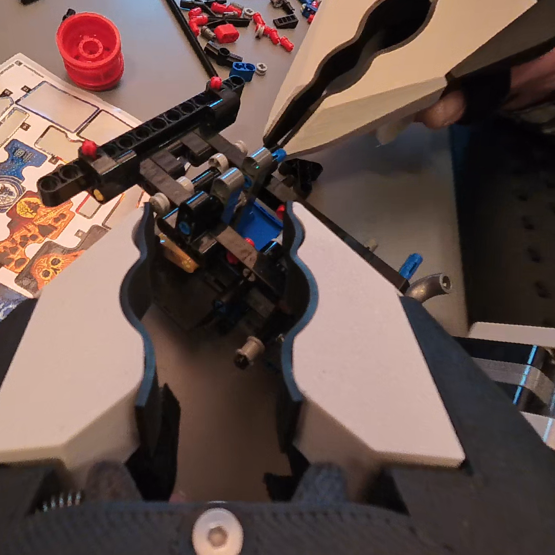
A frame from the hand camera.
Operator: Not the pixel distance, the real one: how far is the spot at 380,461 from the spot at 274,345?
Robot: ~9.1 cm
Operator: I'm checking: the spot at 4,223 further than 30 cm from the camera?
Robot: No
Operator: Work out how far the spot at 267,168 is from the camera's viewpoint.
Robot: Depth: 14.6 cm.
